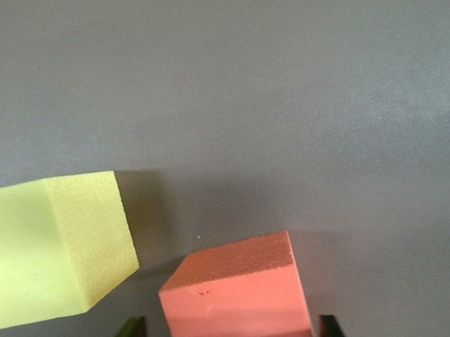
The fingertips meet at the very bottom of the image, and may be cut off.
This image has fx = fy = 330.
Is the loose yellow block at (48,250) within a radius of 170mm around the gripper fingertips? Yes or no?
yes
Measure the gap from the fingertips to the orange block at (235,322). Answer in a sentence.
The gap between the jaw tips and the orange block at (235,322) is about 28mm.
